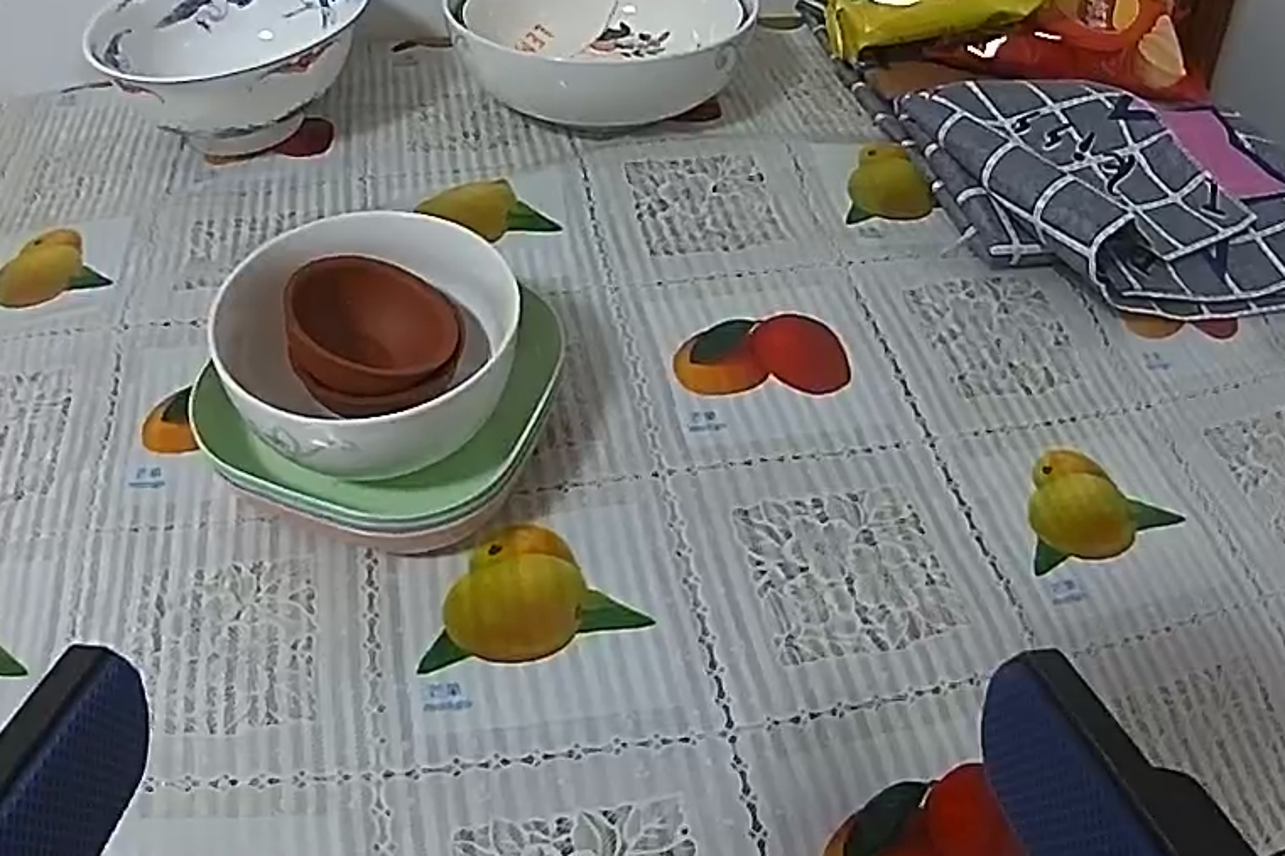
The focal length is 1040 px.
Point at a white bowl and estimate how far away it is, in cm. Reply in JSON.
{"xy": [247, 340], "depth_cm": 39.3}
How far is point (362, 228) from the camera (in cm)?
43.9
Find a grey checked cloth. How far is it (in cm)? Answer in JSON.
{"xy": [1176, 210], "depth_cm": 52.6}
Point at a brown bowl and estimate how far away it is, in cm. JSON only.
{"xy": [370, 331], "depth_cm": 42.4}
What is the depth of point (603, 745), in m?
0.342
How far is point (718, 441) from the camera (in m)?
0.445
